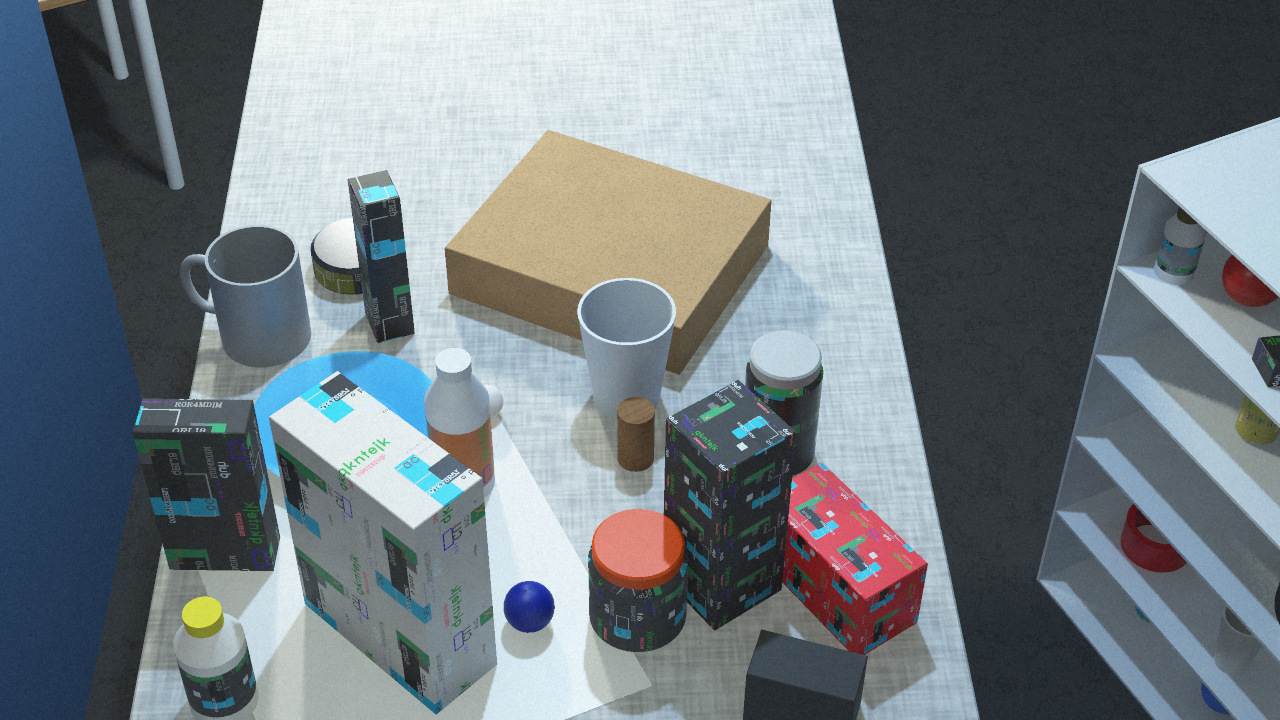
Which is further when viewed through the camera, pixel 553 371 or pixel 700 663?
pixel 553 371

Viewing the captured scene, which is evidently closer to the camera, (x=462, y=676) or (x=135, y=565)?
(x=462, y=676)

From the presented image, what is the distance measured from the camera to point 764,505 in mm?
1477

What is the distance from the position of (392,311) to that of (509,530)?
0.274 metres

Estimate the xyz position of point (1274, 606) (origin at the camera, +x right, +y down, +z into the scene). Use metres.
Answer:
(0.797, 0.310, 2.328)

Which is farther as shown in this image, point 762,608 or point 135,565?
point 135,565

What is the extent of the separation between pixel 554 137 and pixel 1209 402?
3.185 ft

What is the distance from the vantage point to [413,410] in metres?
1.715

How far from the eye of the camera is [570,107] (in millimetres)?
2066

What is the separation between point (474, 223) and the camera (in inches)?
71.91

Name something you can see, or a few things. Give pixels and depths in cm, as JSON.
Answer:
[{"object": "box", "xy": [388, 539], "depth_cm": 136.6}]

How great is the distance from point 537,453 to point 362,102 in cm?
57.4

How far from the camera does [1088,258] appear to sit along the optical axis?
3281mm

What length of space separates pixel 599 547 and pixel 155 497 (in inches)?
14.57

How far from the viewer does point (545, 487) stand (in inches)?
65.42

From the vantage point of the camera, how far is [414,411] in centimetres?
171.4

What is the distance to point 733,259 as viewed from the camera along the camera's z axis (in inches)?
70.99

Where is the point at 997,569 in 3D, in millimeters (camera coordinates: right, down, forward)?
(535, 314, 2775)
